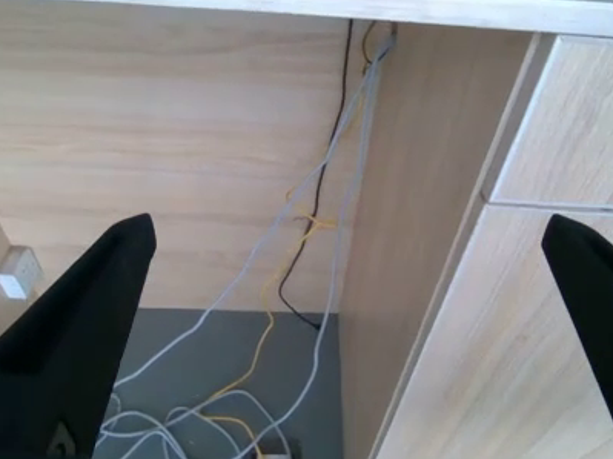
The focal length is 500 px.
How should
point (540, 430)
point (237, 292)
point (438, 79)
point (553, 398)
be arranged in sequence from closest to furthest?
point (438, 79) → point (553, 398) → point (540, 430) → point (237, 292)

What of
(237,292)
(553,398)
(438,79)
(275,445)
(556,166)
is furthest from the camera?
(237,292)

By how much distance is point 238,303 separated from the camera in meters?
1.234

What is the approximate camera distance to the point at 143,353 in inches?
45.70

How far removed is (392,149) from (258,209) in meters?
0.393

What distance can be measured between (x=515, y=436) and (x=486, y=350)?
217 millimetres

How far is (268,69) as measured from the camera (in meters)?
0.829

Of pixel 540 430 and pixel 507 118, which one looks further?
pixel 540 430

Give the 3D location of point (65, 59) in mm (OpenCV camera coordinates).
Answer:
(-379, -267, 825)

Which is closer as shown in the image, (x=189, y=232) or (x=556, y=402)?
(x=556, y=402)

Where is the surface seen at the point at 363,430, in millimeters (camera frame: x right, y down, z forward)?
(92, 326, 811)

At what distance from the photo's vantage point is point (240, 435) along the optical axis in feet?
3.440

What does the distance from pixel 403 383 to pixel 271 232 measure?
1.808ft

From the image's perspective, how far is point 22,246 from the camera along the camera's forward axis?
1.108 m

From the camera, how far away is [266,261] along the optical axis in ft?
3.713

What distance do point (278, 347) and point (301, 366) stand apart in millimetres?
71

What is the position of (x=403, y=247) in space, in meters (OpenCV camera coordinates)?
(0.117, 0.024, 0.614)

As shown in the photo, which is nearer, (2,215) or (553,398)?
(553,398)

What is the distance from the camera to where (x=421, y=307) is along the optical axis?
20.50 inches

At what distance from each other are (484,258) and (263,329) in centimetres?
86.3

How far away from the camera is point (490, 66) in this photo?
1.239ft

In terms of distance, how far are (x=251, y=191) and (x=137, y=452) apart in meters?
0.574

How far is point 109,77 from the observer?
84.6 cm
